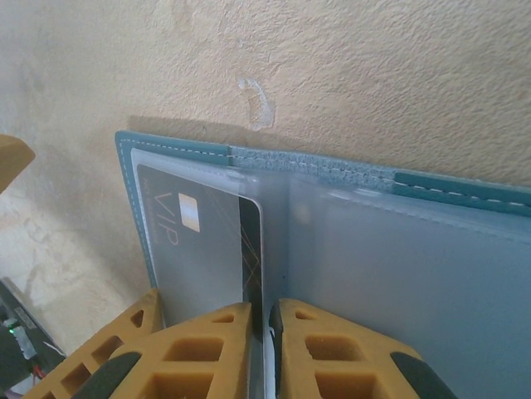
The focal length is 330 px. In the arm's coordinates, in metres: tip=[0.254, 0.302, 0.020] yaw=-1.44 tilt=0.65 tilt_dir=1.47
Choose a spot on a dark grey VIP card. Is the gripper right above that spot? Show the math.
Dark grey VIP card: pixel (199, 249)
Spot straight below the gripper: (265, 315)
Offset right in the image: about -0.028 m
Offset up in the image: about 0.013 m
Image right, in the arm's axes = (cos(yaw), sin(yaw)) = (cos(-1.44), sin(-1.44)) = (0.130, -0.991)
Image up, in the arm's axes = (-sin(yaw), cos(yaw)) = (0.991, 0.130)
Move = offset right * image right + offset up * image up = -0.028 * (0.130, -0.991) + 0.013 * (0.991, 0.130) = (0.009, 0.029) m
New position = tip + move = (0.254, 0.302) + (0.009, 0.029) = (0.263, 0.331) m
Distance to move = sqrt(0.009^2 + 0.029^2) = 0.030 m
Lined up (within 0.02 m)? 0.030 >= 0.02, so no
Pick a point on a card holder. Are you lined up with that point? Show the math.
Card holder: pixel (332, 170)
Spot straight below the gripper: (265, 315)
Offset right in the image: about 0.015 m
Offset up in the image: about 0.043 m
Image right, in the arm's axes = (cos(yaw), sin(yaw)) = (cos(-1.44), sin(-1.44)) = (0.130, -0.991)
Image up, in the arm's axes = (-sin(yaw), cos(yaw)) = (0.991, 0.130)
Move = offset right * image right + offset up * image up = 0.015 * (0.130, -0.991) + 0.043 * (0.991, 0.130) = (0.045, -0.009) m
New position = tip + move = (0.254, 0.302) + (0.045, -0.009) = (0.299, 0.293) m
Distance to move = sqrt(0.045^2 + (-0.009)^2) = 0.046 m
Lined up (within 0.02 m)? 0.046 >= 0.02, so no
